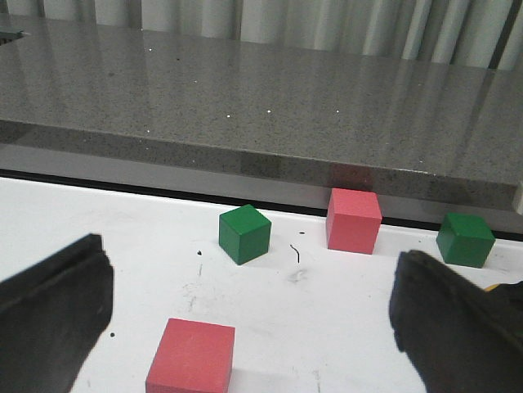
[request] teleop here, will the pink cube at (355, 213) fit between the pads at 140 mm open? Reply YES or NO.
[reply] YES
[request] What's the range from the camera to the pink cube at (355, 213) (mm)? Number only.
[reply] 510
